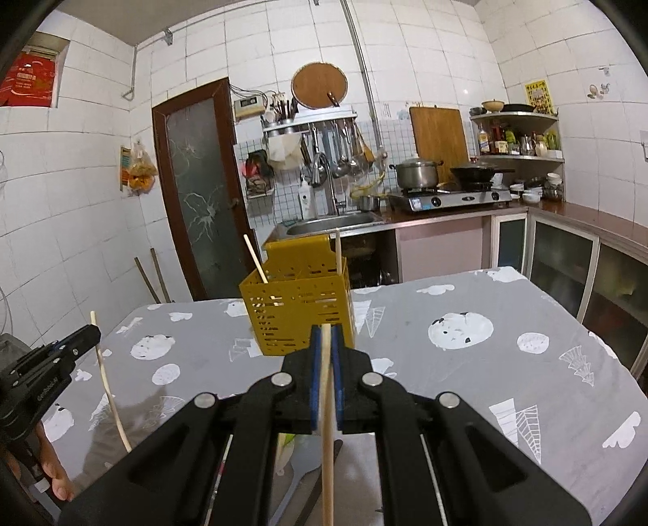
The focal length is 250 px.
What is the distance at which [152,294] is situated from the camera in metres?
1.492

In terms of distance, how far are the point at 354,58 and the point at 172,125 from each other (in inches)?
54.45

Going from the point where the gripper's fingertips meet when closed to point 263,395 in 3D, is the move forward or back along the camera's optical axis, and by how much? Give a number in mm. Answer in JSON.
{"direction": "back", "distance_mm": 59}

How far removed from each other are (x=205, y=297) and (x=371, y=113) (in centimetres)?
183.1

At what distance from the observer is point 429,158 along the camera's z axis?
1505 mm

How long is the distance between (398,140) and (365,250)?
0.869m

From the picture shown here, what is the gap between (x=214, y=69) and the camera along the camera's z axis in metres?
1.230

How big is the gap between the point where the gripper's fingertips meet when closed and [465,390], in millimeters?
233

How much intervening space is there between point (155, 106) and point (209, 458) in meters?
2.149

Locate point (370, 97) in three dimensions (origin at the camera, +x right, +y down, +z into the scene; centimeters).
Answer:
(30.7, -112.5, 137.8)

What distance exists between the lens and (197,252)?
5.552 feet

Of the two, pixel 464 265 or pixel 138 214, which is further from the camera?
pixel 138 214

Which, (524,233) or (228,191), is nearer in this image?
(524,233)

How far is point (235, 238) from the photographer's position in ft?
5.481

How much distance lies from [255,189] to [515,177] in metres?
1.991

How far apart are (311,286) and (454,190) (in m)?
1.254

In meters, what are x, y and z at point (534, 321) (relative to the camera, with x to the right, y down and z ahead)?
(0.353, 0.094, 0.302)

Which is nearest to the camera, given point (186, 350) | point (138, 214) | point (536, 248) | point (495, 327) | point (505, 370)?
point (505, 370)

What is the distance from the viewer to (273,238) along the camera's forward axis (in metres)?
1.214

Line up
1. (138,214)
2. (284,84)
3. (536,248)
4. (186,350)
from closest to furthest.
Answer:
(186,350), (536,248), (284,84), (138,214)

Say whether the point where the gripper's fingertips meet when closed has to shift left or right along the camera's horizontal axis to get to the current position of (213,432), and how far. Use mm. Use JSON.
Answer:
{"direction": "left", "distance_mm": 34}

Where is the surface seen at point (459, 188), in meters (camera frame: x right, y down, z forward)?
(0.789, -0.453, 1.269)

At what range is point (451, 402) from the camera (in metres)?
0.062

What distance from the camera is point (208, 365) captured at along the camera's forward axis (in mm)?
365

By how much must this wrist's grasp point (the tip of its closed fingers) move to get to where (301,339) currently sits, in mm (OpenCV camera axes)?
(-37, 75, 233)

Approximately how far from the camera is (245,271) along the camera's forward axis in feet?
5.754

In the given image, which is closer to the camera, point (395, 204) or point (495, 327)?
point (495, 327)
